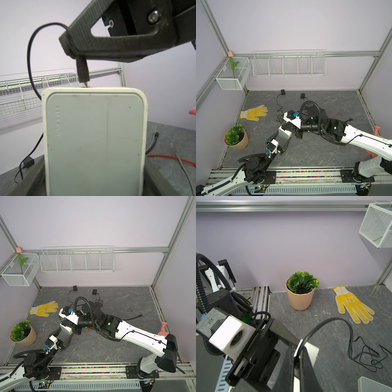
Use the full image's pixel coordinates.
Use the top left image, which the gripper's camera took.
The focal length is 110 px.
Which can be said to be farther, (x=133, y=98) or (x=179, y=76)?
(x=179, y=76)

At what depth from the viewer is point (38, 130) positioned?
0.62m

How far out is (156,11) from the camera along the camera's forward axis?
0.08 metres

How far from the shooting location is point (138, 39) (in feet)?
0.26

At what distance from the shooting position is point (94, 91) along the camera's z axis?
70 millimetres

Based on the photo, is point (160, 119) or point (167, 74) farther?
point (160, 119)

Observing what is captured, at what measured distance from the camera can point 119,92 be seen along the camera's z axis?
71mm

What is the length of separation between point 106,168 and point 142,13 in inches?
4.33

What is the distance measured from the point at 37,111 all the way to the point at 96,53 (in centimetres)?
65.7

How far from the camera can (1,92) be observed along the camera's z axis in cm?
50.9

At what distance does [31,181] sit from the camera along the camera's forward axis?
0.06 m

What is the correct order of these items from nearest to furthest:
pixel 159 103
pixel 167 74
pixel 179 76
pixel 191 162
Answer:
pixel 191 162 → pixel 179 76 → pixel 167 74 → pixel 159 103

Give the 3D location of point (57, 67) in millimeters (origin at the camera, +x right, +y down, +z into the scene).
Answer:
(-248, -175, 660)

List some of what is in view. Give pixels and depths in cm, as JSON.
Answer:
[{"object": "white switch", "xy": [94, 135], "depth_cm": 7.3}, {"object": "black barrel plug", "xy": [83, 71], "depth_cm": 8.0}]

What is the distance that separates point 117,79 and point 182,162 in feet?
2.29

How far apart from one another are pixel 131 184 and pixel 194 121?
77.7 centimetres

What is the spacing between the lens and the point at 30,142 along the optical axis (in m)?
0.59

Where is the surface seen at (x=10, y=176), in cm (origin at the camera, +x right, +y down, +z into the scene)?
(-39.6, 33.1, 48.1)
